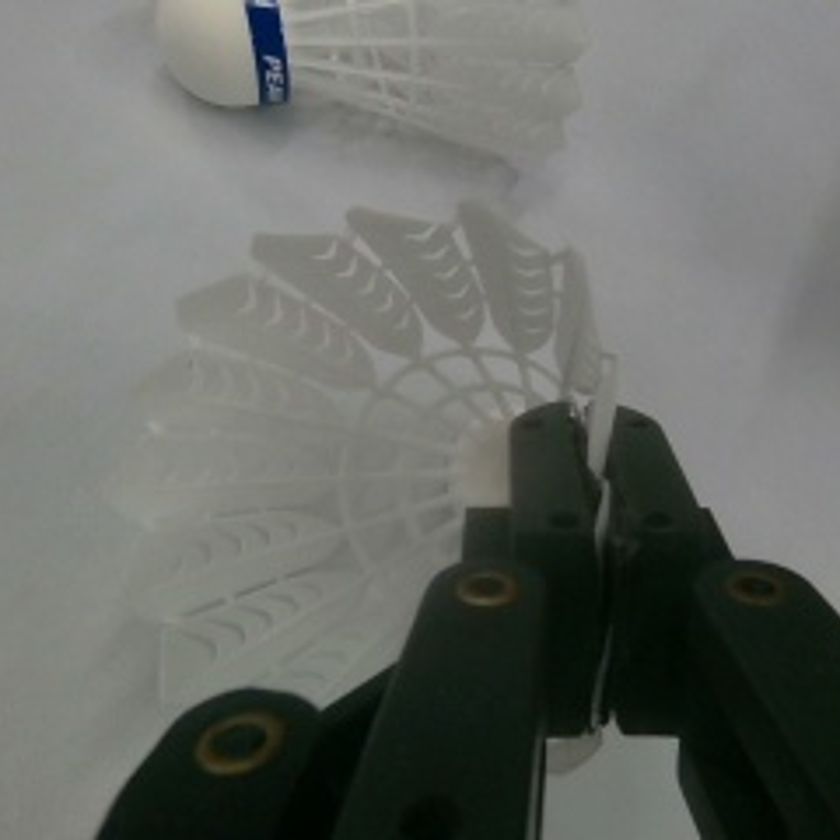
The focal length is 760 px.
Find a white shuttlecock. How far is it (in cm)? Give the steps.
Position in the image: (456, 64)
Edges: (176, 78), (572, 78)
Apparent size = 572 − 176 = 396 px
Real size ≈ 7.9 cm
Depth = focal length × real size / apparent size = 760 × 7.9 / 396 = 15.2 cm
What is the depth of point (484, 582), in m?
0.07
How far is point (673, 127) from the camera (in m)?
0.23
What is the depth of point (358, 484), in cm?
12.8
